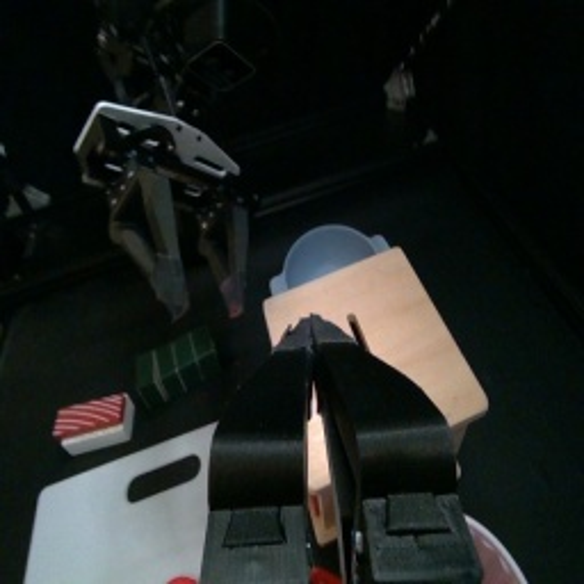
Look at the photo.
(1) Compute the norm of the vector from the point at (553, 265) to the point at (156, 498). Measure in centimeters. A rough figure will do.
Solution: The distance is about 56 centimeters.
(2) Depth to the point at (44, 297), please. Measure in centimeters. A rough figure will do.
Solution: Roughly 60 centimeters.
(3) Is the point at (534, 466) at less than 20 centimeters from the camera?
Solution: No
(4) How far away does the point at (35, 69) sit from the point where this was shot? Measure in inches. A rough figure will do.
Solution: 24 inches.
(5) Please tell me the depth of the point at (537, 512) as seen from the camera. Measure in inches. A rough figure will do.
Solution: The camera is 13 inches from the point at (537, 512).
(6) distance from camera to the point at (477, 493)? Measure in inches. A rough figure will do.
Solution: Roughly 14 inches.
